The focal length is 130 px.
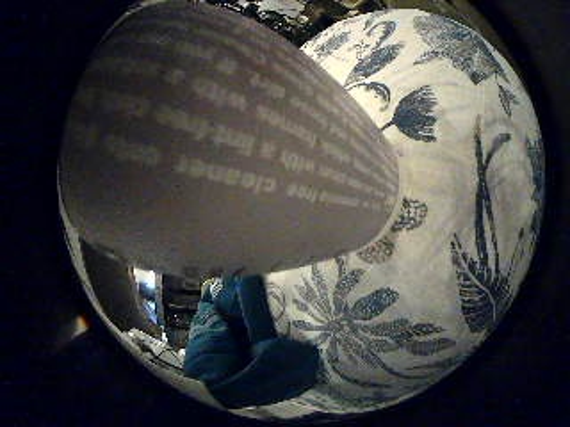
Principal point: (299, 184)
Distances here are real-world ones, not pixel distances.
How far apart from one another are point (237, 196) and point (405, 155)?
0.272 feet

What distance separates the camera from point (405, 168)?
0.06 m

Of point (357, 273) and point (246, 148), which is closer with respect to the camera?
point (246, 148)

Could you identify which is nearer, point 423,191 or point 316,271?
point 423,191

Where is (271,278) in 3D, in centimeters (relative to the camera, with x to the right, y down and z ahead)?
(-3.5, 11.4, 13.0)

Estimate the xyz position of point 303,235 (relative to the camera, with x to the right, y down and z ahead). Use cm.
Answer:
(0.0, 0.9, 2.0)

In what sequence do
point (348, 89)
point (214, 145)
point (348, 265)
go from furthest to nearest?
point (348, 89)
point (348, 265)
point (214, 145)

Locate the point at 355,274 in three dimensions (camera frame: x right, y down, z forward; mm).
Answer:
(32, 58, 67)

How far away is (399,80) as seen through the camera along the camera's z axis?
6.8 cm

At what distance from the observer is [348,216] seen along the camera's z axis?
0.083 ft

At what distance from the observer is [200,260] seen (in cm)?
1.1

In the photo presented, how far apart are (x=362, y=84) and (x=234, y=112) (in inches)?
5.04

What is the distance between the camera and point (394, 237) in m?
0.06

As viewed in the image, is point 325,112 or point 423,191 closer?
point 325,112

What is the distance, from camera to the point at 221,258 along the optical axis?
13 millimetres

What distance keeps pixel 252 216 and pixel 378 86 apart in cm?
12.2

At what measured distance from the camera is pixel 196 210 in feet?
0.03

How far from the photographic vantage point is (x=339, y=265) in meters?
0.08

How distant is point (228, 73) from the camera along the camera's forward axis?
0.033ft

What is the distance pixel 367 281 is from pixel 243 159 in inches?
3.52

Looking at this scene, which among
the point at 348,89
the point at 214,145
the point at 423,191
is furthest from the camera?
the point at 348,89
